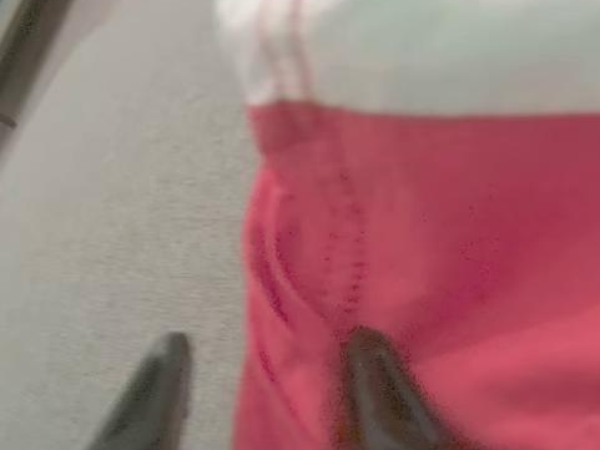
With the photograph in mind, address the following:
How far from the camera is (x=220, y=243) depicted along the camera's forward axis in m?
0.219

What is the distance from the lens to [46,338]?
0.287 metres

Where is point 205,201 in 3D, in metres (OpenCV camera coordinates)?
(-0.037, -0.009, 0.239)

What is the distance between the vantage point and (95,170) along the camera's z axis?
339 mm

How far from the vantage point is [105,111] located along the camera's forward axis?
0.372 m

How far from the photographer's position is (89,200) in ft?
1.060

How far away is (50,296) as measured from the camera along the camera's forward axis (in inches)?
12.08

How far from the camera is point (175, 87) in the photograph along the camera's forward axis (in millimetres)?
312

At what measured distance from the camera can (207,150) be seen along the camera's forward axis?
257mm

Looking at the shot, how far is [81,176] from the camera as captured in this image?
35.0 cm

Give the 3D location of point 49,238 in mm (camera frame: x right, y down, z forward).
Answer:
(-142, 8, 341)
